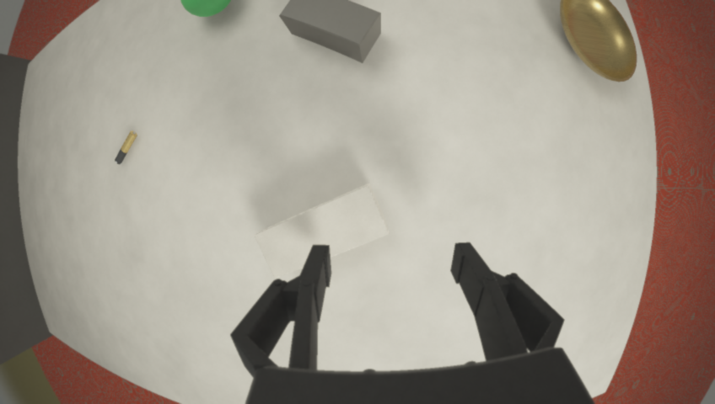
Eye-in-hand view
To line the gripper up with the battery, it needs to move 288 millimeters left.
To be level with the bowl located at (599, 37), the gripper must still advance 94 millimeters.
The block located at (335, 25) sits 175 millimeters from the gripper's fingertips.
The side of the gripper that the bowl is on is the right.
